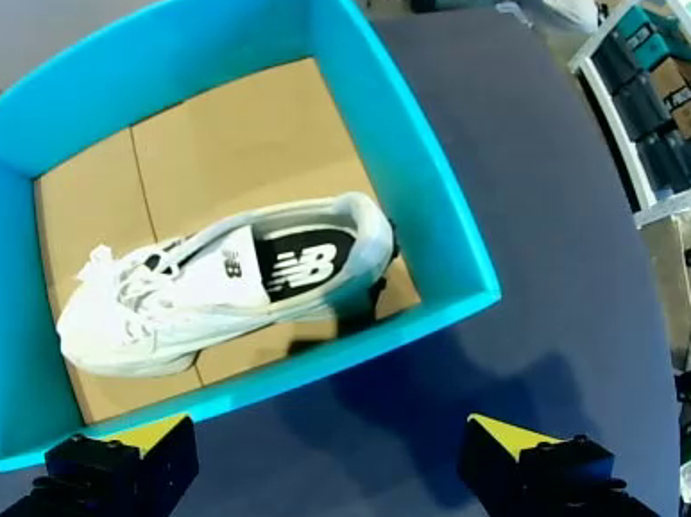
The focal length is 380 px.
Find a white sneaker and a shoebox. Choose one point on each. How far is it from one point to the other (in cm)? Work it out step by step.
White sneaker: at (140, 313), depth ≈ 23.8 cm
Shoebox: at (140, 99), depth ≈ 30.9 cm
Gap in the image plane ≈ 21.3 cm
Depth gap = 30.9 − 23.8 = 7.1 cm
Straight-line distance = √(gap in the image plane² + depth gap²) = √(21.3² + 7.1²) = 22.5 cm
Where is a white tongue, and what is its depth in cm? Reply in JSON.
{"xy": [224, 274], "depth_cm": 23.0}
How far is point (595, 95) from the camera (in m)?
1.181
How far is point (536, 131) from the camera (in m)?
0.365
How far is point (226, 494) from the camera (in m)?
0.310
